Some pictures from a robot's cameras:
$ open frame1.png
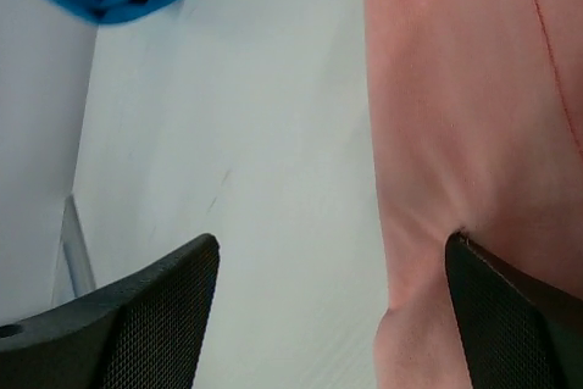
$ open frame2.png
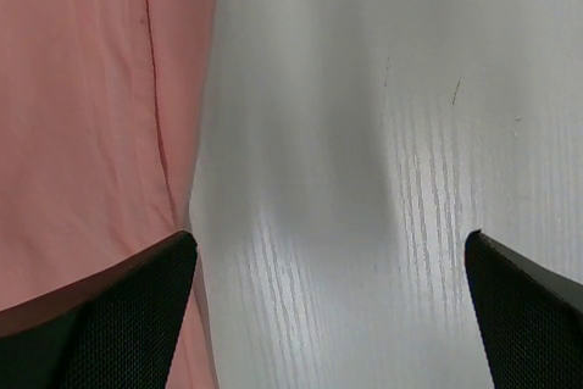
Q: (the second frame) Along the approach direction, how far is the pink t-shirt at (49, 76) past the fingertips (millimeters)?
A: 89 mm
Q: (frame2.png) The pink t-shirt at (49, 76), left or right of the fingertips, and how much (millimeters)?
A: Left by 126 mm
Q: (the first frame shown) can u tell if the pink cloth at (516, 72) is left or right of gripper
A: Right
